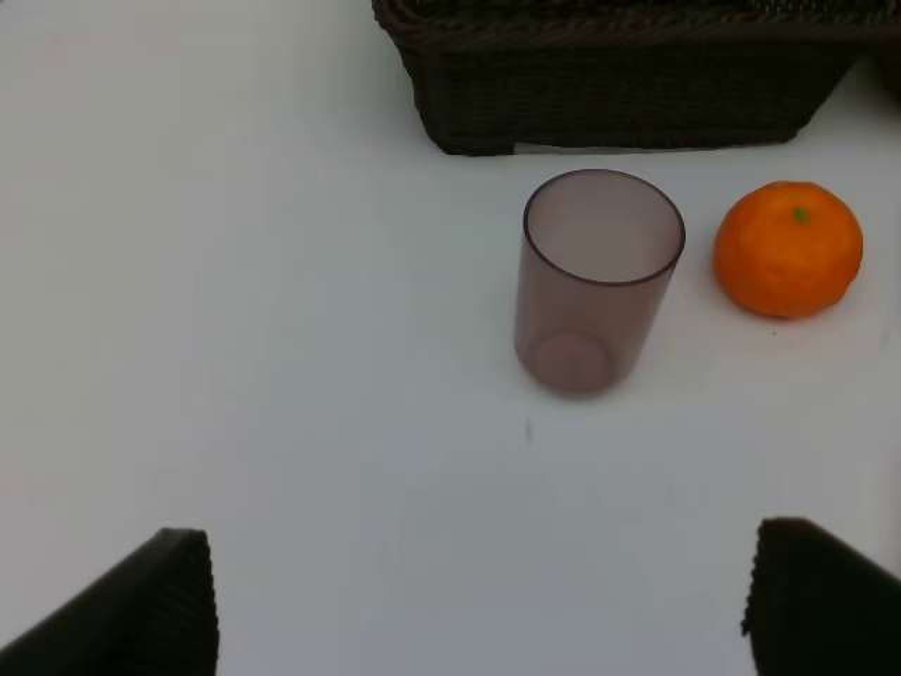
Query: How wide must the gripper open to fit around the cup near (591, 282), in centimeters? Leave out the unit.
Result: 6.6
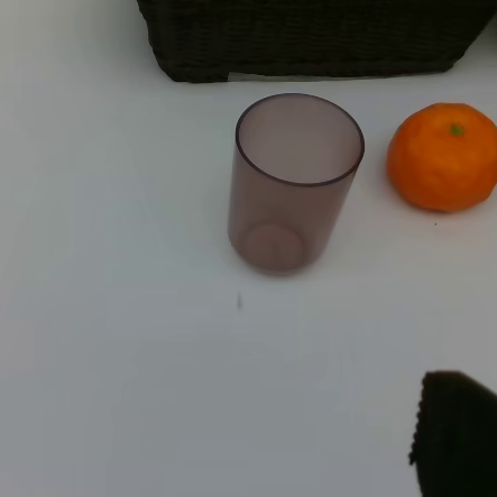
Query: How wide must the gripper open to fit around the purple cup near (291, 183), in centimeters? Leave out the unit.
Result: 6.5
